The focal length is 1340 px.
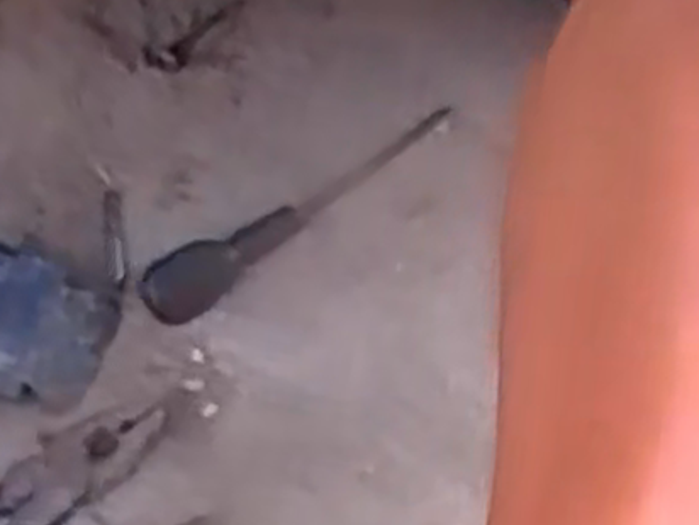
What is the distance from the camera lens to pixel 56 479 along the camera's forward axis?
0.563 m

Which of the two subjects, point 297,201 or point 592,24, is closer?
point 592,24

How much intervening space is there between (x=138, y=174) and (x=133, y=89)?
0.047 metres

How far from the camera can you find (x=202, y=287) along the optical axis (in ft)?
1.985

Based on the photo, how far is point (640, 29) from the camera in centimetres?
30.5

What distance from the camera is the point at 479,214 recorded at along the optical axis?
651mm

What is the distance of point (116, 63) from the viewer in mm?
654

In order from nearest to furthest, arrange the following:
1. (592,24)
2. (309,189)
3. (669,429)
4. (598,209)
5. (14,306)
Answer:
(669,429)
(598,209)
(592,24)
(14,306)
(309,189)

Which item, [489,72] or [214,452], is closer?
[214,452]

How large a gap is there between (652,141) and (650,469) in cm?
7.5

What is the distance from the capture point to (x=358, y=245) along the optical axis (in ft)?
2.066

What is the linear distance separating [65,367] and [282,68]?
187 millimetres

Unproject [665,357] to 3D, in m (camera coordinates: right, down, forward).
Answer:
(0.060, 0.018, 0.256)

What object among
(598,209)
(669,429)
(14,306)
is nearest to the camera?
(669,429)

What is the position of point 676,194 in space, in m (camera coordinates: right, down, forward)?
(0.066, -0.014, 0.274)

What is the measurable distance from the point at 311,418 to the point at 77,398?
0.105 metres

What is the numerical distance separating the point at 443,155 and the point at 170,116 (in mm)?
134

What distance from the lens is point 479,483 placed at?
615 millimetres

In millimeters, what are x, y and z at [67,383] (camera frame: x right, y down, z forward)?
(-125, 53, 588)

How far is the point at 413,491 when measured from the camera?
0.607 metres

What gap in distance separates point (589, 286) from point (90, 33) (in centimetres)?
43.5

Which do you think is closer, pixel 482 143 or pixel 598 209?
pixel 598 209

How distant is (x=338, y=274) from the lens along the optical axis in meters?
0.625
